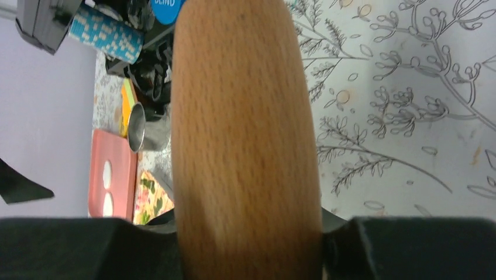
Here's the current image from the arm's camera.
Question: How distant is the wooden rolling pin from the gripper fingertips (cm)?
Answer: Around 9.1 centimeters.

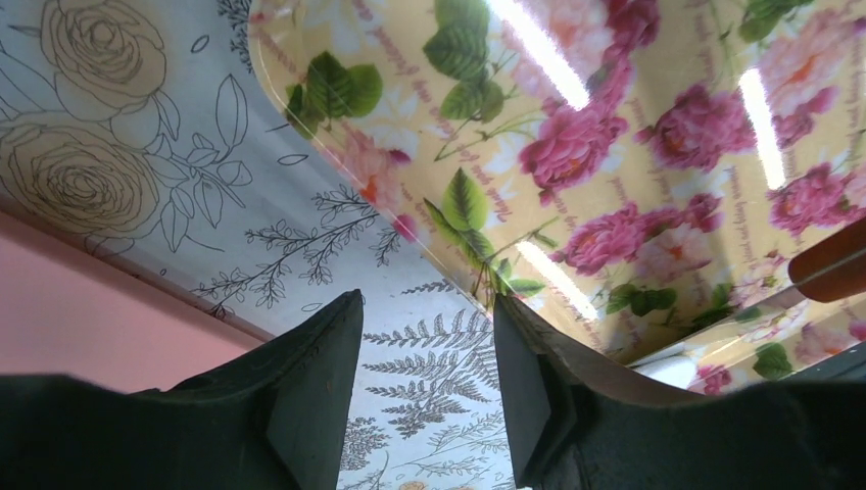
Question: How distant is the floral tray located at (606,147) from the gripper fingertips (cm)?
Answer: Around 7.9 centimeters.

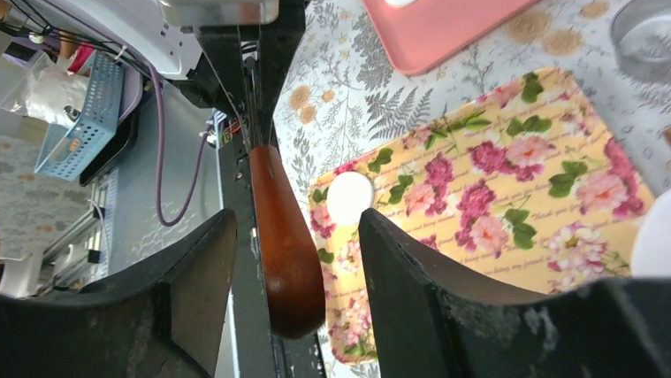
Question: How distant is the white disc located at (352,188) from the gripper fingertips (cm)?
Answer: Around 30.6 centimeters.

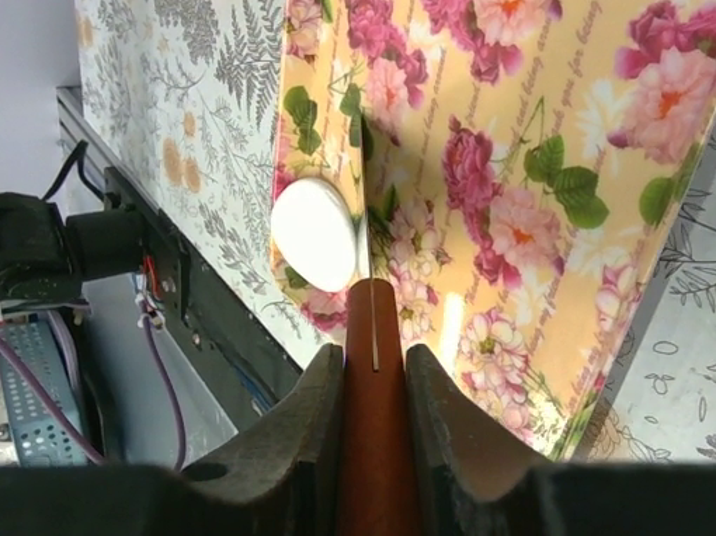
Question: How distant is the white disc located at (312,229) from the gripper fingertips (cm)?
Answer: Around 18.5 centimeters.

